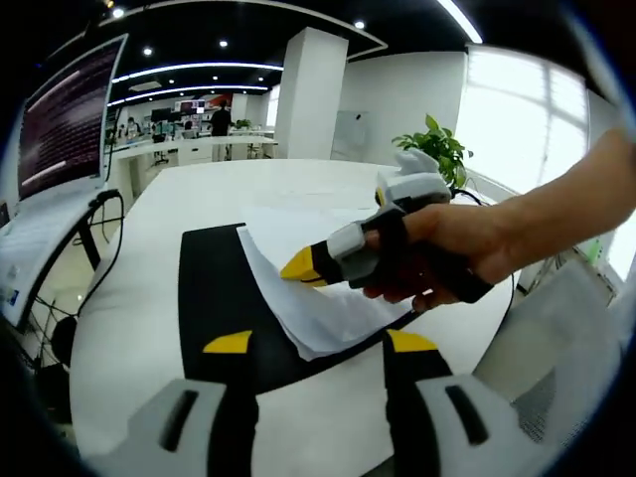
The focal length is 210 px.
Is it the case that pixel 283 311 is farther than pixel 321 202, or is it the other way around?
pixel 321 202

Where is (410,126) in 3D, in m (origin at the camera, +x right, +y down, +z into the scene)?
(1.305, -1.607, 2.510)

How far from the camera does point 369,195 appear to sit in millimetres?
683

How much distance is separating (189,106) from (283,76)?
2.614m

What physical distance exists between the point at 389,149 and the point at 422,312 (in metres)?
3.193

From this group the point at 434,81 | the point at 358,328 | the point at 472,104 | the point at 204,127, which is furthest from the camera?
the point at 204,127

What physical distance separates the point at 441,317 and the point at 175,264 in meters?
0.399

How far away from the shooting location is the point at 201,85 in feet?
14.793

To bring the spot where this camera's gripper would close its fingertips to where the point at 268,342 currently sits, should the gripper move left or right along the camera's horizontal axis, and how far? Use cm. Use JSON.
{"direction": "left", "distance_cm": 5.7}

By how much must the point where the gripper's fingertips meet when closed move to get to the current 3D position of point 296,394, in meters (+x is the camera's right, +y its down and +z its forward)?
(-0.025, 0.080, 0.032)

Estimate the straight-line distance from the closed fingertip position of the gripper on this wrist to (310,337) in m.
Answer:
0.097

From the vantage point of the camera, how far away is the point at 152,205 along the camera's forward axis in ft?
1.411

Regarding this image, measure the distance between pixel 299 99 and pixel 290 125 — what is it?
1.313ft

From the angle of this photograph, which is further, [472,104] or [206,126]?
[206,126]

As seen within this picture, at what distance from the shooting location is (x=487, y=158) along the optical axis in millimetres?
1720

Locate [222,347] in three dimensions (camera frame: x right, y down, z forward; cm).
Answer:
(-4.7, 5.2, 8.2)

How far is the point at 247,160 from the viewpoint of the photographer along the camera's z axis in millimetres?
998

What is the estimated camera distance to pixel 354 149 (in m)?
3.536

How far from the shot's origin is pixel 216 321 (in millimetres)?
200

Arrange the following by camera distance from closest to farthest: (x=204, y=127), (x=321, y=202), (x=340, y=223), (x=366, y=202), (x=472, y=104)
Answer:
(x=340, y=223) → (x=321, y=202) → (x=366, y=202) → (x=472, y=104) → (x=204, y=127)

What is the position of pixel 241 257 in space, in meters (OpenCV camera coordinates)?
(-0.121, 0.030, 0.306)

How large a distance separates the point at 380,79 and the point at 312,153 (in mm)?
1848

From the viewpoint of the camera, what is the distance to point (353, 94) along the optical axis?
328.9 cm

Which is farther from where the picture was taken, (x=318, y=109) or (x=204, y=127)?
(x=204, y=127)

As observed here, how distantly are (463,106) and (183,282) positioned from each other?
3.024 metres

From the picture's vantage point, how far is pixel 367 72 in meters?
2.890

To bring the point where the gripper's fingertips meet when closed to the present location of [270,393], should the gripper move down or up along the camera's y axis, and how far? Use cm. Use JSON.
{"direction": "down", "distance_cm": 7.9}
